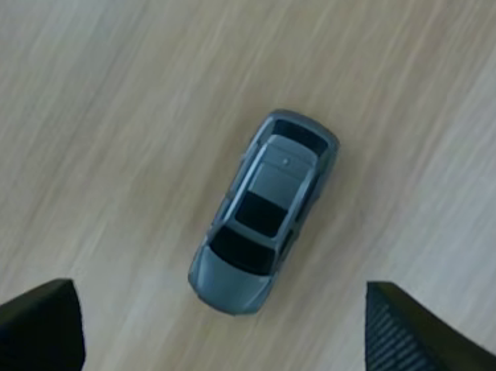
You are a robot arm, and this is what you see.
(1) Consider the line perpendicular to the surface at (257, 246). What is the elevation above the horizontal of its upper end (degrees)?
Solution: 73
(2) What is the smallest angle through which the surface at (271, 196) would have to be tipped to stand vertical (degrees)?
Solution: 84
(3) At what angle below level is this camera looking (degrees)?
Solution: 80
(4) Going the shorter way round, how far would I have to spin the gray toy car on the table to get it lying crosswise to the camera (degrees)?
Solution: 64
